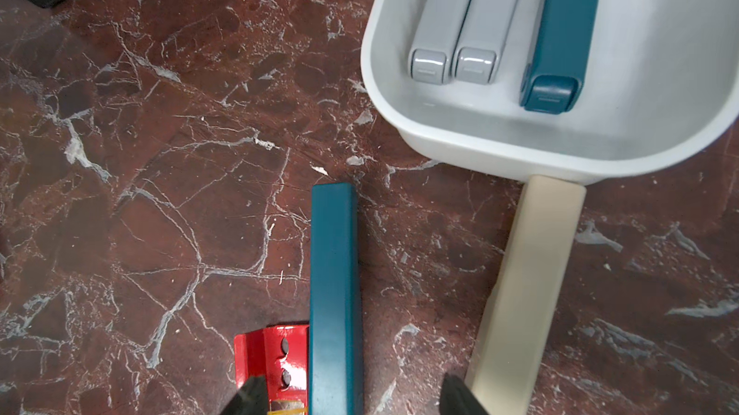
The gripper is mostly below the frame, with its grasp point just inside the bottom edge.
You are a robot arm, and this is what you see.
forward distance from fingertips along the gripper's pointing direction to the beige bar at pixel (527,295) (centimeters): 6.6
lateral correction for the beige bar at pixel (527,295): right
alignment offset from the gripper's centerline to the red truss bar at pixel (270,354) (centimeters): 5.7 to the left, then 9.1 down
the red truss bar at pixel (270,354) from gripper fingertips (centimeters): 14.2
